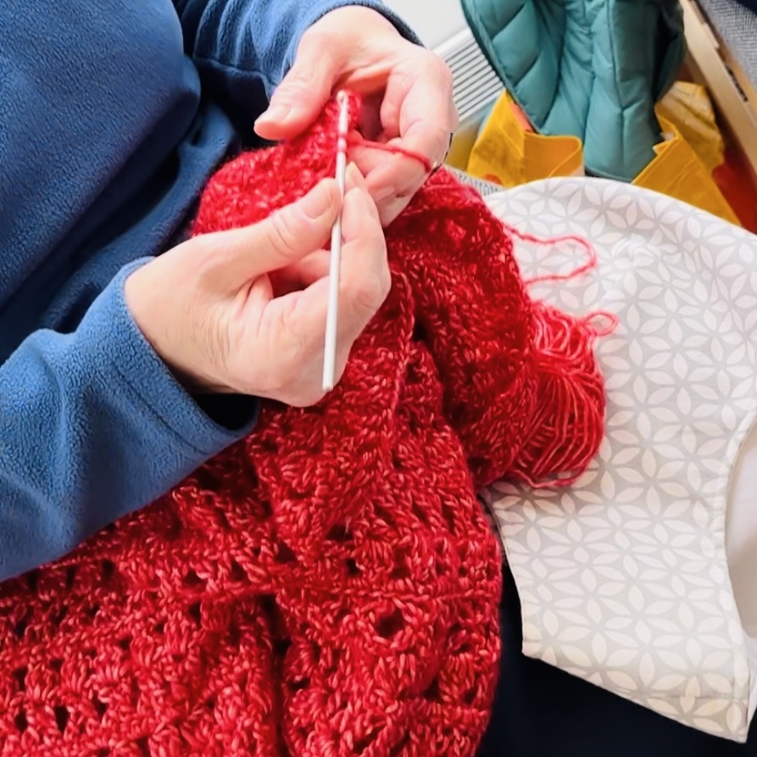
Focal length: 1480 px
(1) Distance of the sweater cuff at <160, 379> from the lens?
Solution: 86.6 cm
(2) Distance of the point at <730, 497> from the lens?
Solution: 107.4 cm
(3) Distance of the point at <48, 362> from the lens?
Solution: 89.3 cm
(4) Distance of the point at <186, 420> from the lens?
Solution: 87.1 cm
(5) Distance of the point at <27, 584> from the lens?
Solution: 97.8 cm
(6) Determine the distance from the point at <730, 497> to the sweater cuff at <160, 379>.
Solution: 44.4 cm
